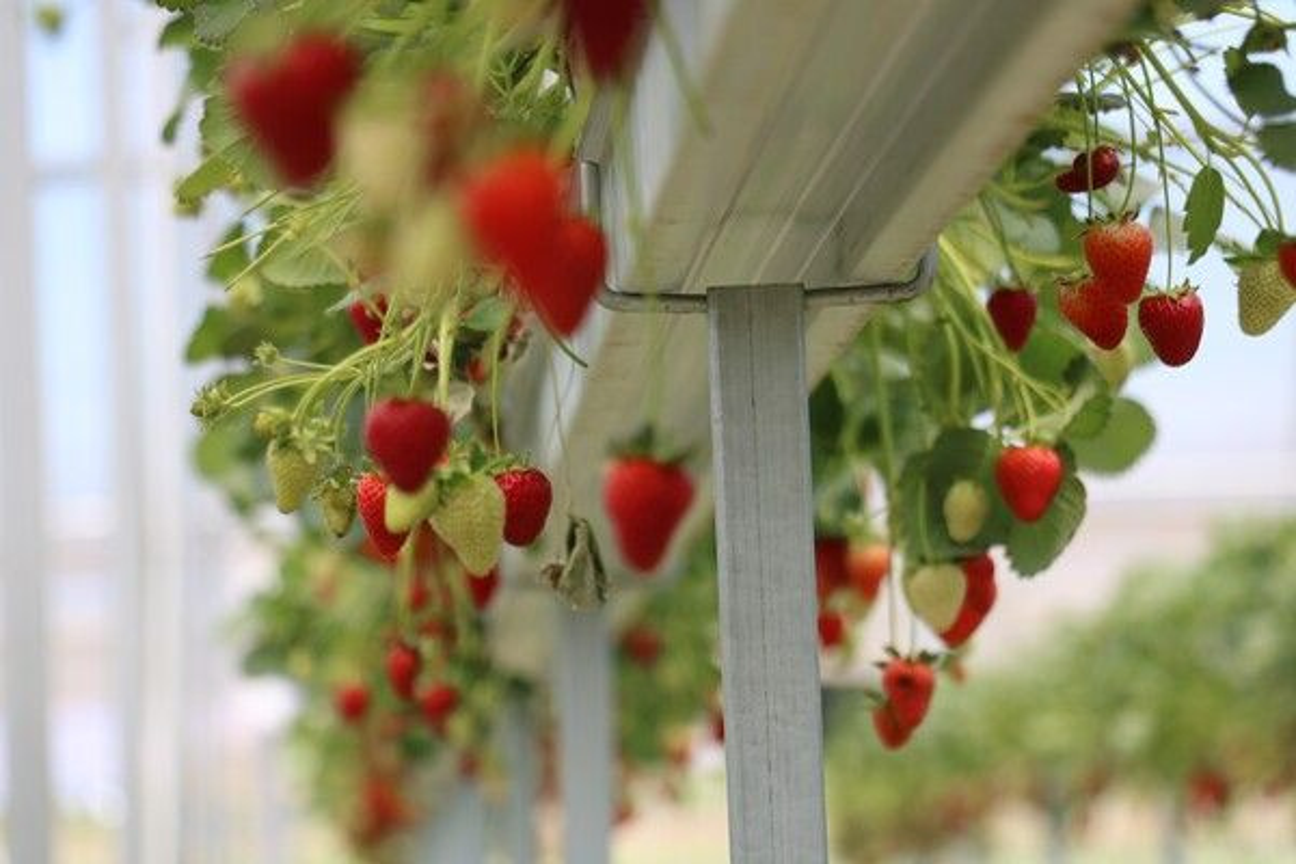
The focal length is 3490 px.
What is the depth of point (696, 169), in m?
1.09
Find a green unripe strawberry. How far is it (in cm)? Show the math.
Location: (471, 523)
Opposite edges: (471, 476), (476, 573)
Span in pixels = √((476 - 471)² + (573 - 476)²) = 97 px
Real span ≈ 3.4 cm
Distance = focal length · real span / span in pixels = 3490 · 3.4 / 97 = 122.3 cm
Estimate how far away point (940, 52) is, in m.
1.04
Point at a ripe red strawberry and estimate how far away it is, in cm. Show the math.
Location: (297, 102)
Opposite edges: (279, 173), (314, 33)
Span in pixels = √((314 - 279)² + (173 - 33)²) = 144 px
Real span ≈ 3.7 cm
Distance = focal length · real span / span in pixels = 3490 · 3.7 / 144 = 89.7 cm
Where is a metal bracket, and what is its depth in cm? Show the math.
Location: (700, 299)
Opposite edges: (584, 208), (925, 290)
Span in pixels = √((925 - 584)² + (290 - 208)²) = 351 px
Real span ≈ 12.7 cm
Distance = focal length · real span / span in pixels = 3490 · 12.7 / 351 = 126.3 cm
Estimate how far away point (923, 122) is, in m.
1.08
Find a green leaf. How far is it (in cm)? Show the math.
Location: (1048, 530)
Opposite edges: (1016, 569), (1083, 484)
Span in pixels = √((1083 - 1016)² + (569 - 484)²) = 108 px
Real span ≈ 4.7 cm
Distance = focal length · real span / span in pixels = 3490 · 4.7 / 108 = 151.9 cm
